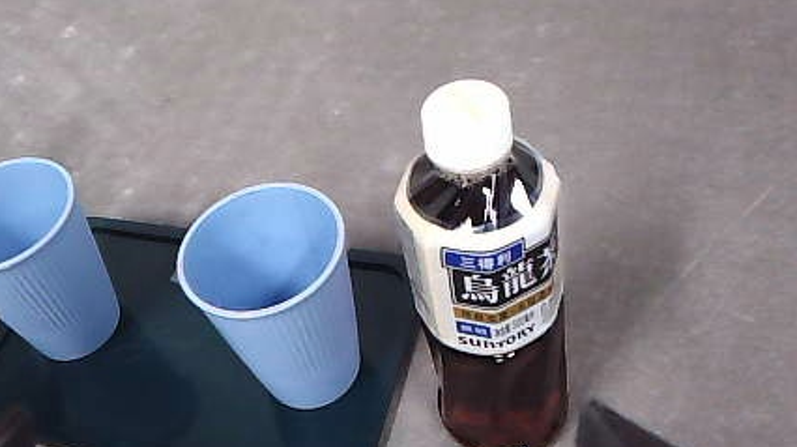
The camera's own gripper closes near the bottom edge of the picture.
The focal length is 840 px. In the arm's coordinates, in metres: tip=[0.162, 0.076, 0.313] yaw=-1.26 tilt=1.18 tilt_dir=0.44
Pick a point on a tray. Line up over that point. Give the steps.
Tray: at (159, 399)
Where the gripper would land: below the picture
Error right in the picture ≈ -0.163 m
Error up in the picture ≈ 0.206 m
Picture right, in the arm's axes = (cos(yaw), sin(yaw)) = (cos(-1.26), sin(-1.26)) = (0.306, -0.952)
Picture up, in the arm's axes = (-sin(yaw), cos(yaw)) = (0.952, 0.306)
Move = error right × picture right + error up × picture up = -0.163 × (0.306, -0.952) + 0.206 × (0.952, 0.306) = (0.146, 0.218) m
Goal = tip + move = (0.162, 0.076) + (0.146, 0.218) = (0.308, 0.294) m
Length of the move = √(0.146² + 0.218²) = 0.262 m
Lined up to begin with (within 0.02 m)? 0.262 ≥ 0.02, so no
